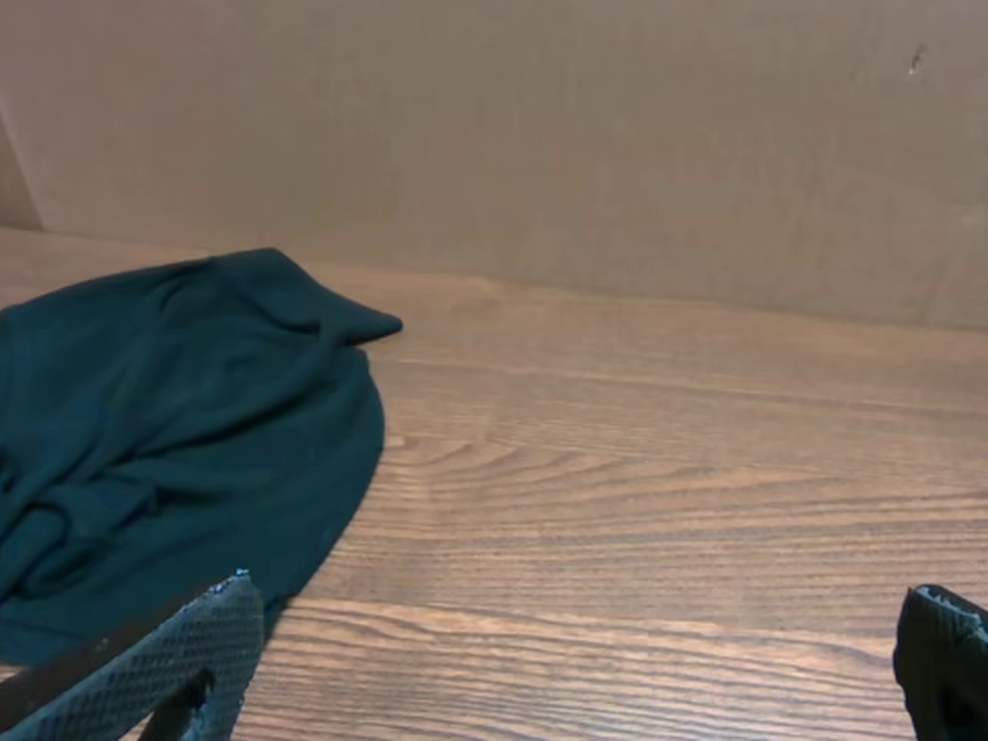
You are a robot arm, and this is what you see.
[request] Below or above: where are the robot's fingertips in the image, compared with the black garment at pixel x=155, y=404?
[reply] below
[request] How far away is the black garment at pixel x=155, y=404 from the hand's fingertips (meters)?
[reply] 0.368 meters
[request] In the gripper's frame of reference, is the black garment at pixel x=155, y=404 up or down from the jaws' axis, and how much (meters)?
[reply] down 0.108 meters
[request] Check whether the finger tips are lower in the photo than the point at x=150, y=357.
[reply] yes
